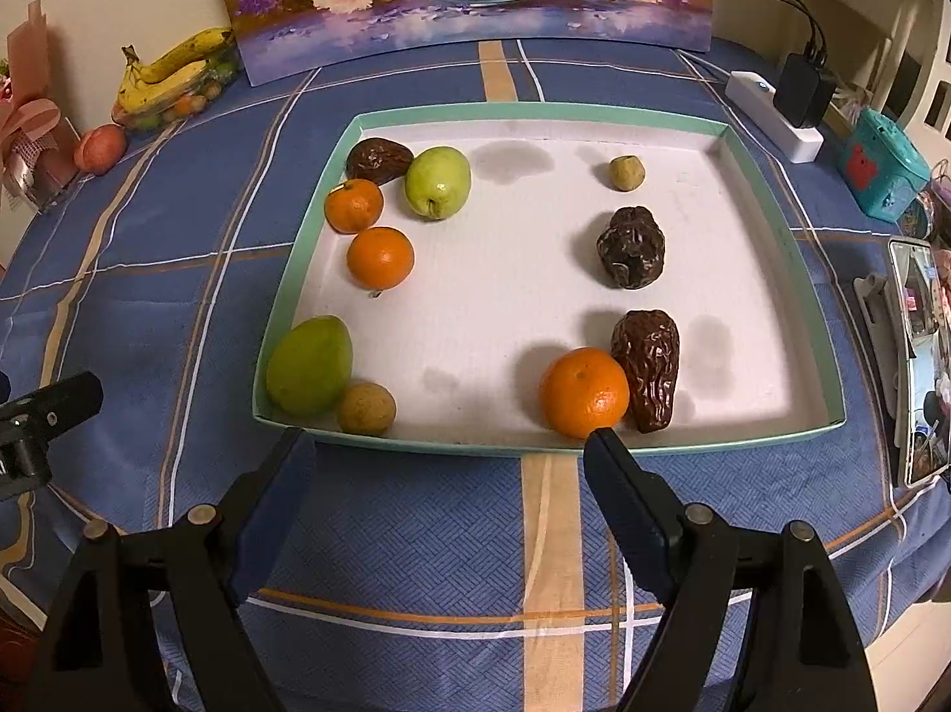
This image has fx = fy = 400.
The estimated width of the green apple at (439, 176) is 0.04 metres.
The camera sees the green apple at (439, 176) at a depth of 0.22 metres.
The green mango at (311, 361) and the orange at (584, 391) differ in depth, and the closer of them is the orange.
